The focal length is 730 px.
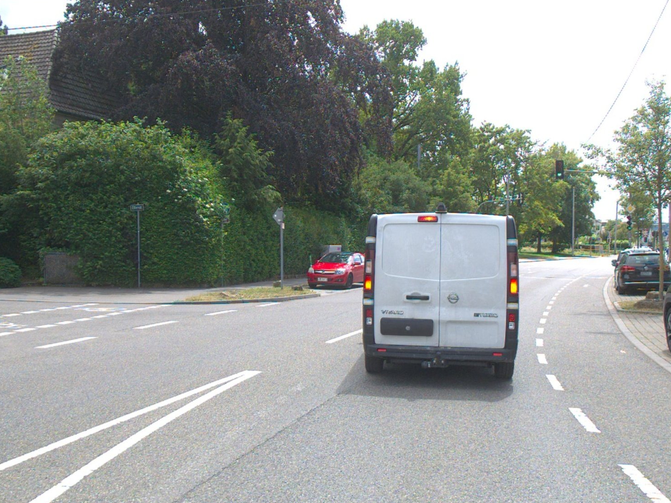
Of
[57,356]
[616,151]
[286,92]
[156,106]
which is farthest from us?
[286,92]

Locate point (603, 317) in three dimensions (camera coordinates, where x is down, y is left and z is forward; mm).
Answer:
(1511, -6388, 17578)

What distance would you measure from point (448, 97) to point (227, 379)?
168ft

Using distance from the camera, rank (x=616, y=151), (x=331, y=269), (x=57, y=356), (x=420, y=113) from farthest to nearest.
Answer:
(x=420, y=113) > (x=331, y=269) > (x=616, y=151) > (x=57, y=356)

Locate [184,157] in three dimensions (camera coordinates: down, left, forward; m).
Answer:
(-3.46, 5.84, 28.36)

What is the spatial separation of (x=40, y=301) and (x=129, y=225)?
5.04 meters

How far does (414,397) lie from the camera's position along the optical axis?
778 centimetres

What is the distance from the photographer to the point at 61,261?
82.1 feet

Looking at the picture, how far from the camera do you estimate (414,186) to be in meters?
49.3

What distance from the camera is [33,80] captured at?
93.9 ft

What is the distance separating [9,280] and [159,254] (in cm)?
495

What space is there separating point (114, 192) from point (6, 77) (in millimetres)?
7151

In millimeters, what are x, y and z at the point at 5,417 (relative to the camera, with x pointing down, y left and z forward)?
(1438, 2996, 6653)

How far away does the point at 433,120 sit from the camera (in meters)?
59.1

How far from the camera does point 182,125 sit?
105 ft

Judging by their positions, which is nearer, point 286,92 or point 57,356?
point 57,356

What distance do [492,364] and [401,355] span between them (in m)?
1.05

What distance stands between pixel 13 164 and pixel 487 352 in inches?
901

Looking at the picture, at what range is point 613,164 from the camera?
20.5 metres

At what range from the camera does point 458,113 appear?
59275 mm

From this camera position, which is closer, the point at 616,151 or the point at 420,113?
the point at 616,151

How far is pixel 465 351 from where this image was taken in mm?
8225

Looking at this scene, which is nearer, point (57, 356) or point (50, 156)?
point (57, 356)
